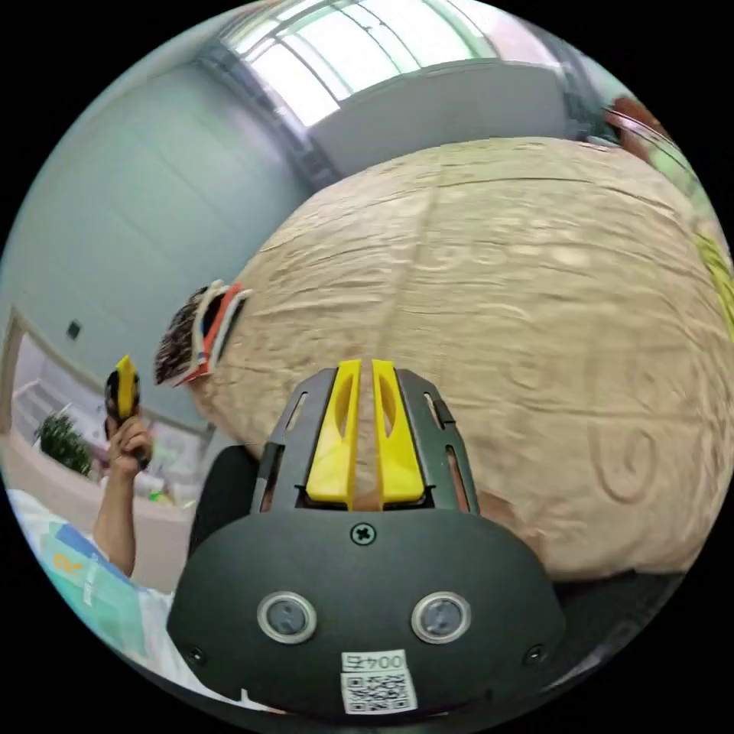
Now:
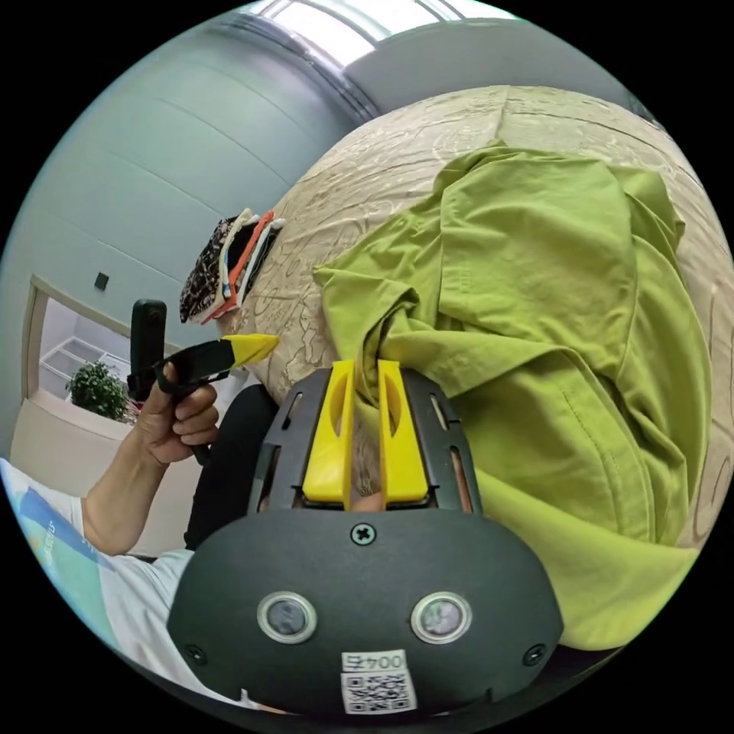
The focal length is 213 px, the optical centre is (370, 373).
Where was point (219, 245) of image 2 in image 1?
[193, 316]
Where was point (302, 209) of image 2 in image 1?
[265, 283]
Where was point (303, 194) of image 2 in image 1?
[266, 266]
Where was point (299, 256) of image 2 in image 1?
[266, 332]
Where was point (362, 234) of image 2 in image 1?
[319, 319]
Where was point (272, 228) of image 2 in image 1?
[239, 300]
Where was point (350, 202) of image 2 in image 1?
[307, 284]
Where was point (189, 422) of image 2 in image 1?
moved
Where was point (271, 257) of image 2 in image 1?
[241, 328]
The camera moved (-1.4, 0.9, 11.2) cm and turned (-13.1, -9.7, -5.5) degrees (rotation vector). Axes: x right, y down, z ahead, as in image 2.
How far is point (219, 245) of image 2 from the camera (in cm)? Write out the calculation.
Match in image 1: (193, 316)
Lens distortion: too large to triangulate
Estimated depth ≈ 54.0 cm
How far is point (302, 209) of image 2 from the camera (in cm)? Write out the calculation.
Match in image 1: (265, 283)
Lens distortion: too large to triangulate
Estimated depth ≈ 60.9 cm
